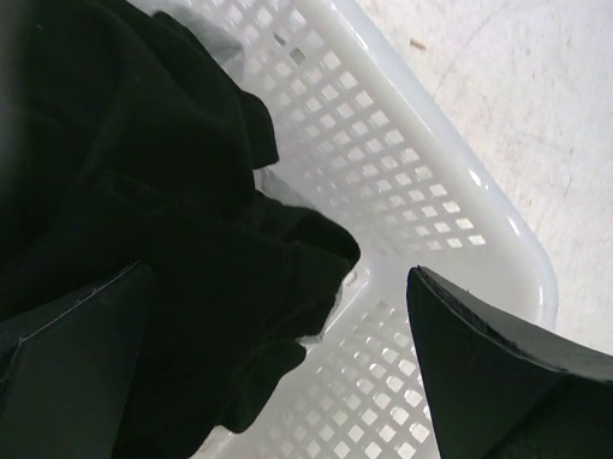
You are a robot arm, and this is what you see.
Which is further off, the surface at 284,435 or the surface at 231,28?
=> surface at 284,435
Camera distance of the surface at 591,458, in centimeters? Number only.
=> 6.0
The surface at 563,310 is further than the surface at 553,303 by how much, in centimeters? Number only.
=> 14.3
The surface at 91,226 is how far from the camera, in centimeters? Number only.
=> 12.7
